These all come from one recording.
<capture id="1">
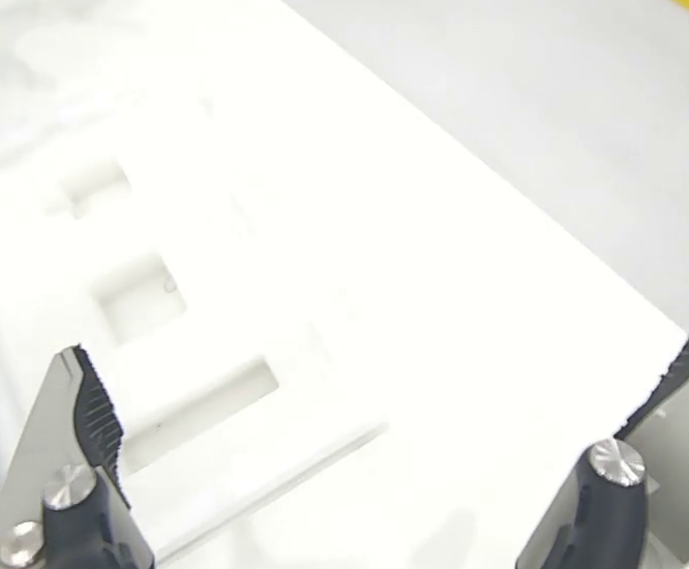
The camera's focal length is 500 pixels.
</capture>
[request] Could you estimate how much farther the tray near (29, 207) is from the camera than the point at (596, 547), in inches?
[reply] Around 10.7 in.
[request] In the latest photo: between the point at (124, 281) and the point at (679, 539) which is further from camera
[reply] The point at (124, 281).
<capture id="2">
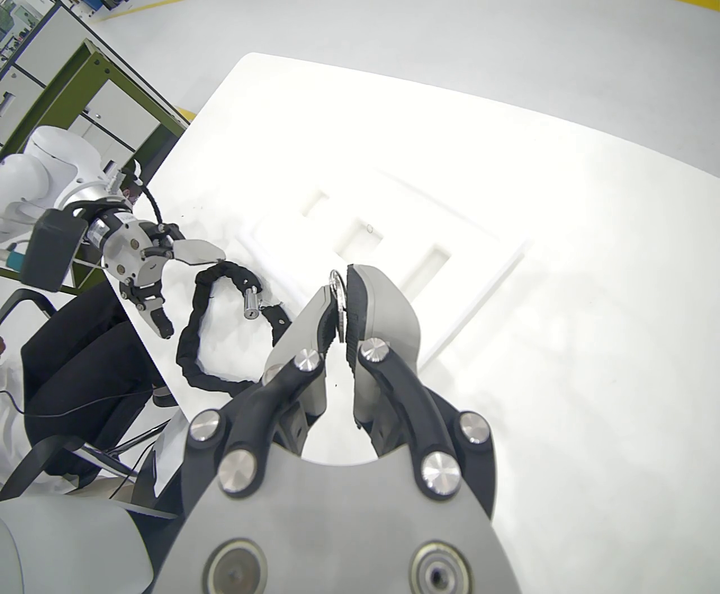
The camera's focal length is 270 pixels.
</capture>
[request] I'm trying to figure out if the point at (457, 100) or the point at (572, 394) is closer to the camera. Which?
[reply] The point at (572, 394).
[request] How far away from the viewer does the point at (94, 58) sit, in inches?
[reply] Around 23.6 in.
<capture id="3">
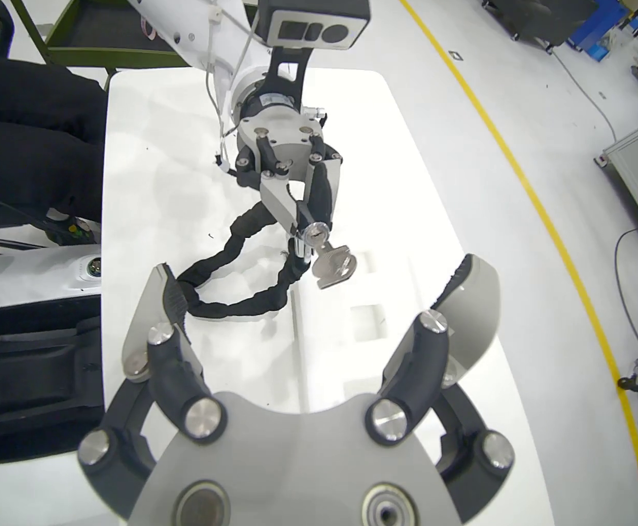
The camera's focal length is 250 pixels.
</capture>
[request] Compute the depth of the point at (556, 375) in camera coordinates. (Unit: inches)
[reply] Around 49.3 in.
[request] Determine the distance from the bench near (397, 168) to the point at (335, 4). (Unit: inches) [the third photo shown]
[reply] Around 16.0 in.
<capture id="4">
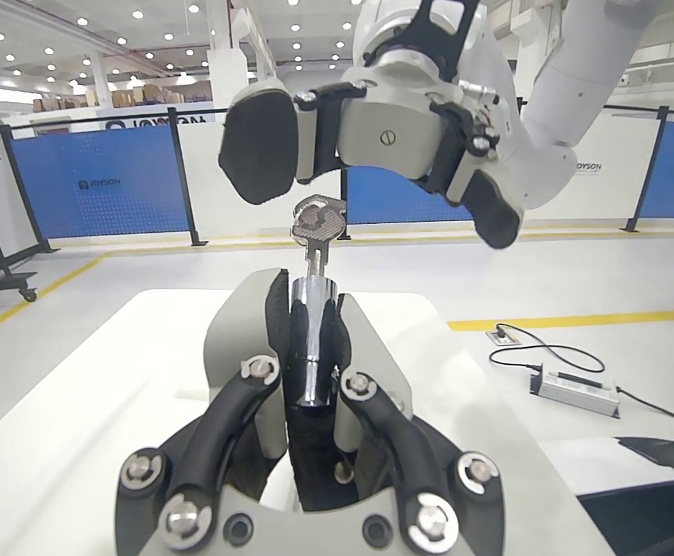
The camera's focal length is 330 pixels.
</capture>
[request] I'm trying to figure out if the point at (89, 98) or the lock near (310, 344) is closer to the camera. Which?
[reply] The lock near (310, 344).
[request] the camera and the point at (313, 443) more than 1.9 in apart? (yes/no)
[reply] Yes.
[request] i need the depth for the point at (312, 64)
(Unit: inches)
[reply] Around 215.1 in.
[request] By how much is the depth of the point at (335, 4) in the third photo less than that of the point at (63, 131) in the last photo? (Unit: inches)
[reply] 102.3 in.
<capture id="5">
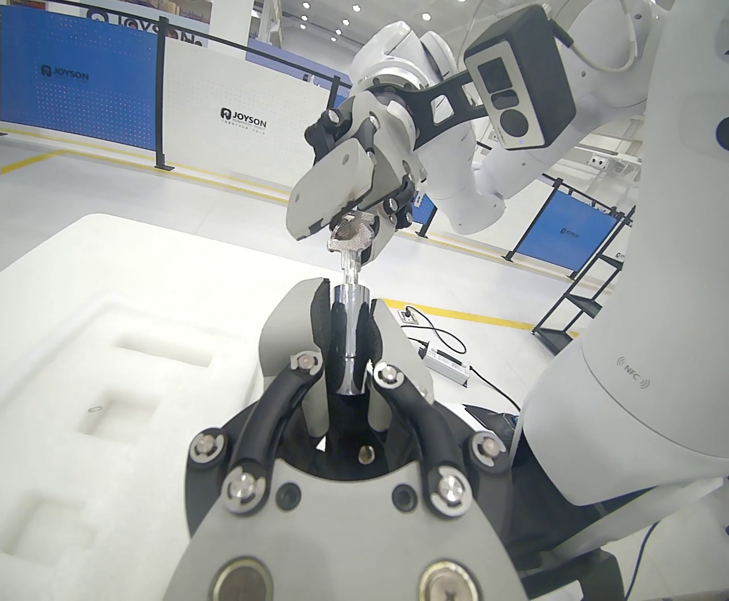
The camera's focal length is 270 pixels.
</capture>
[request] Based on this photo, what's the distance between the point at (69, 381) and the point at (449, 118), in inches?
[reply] Around 15.8 in.
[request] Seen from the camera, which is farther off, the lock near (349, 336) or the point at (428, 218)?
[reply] The point at (428, 218).
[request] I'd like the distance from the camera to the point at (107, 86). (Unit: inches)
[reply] Around 82.2 in.
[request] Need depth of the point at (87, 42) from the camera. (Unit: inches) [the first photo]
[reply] Around 17.8 in.
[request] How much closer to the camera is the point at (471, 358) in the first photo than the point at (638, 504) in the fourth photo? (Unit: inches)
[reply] 6.7 in.
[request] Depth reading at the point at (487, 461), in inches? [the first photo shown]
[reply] Around 12.0 in.
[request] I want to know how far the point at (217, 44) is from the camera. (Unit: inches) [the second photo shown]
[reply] Around 90.1 in.
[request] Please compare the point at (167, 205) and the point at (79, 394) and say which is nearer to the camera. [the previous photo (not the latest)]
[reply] The point at (79, 394).
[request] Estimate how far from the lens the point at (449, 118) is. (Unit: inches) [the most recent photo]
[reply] Around 8.2 in.
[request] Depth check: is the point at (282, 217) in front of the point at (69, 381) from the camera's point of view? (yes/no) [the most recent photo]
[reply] No.
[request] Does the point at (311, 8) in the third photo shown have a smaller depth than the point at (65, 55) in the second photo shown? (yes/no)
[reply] Yes.
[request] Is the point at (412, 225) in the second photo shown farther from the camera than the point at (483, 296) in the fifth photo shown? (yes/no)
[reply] No.
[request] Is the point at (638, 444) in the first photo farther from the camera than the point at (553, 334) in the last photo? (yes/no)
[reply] No.
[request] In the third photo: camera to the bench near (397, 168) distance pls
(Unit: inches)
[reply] Around 20.1 in.
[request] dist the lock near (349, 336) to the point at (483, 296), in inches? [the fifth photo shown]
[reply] Around 101.6 in.
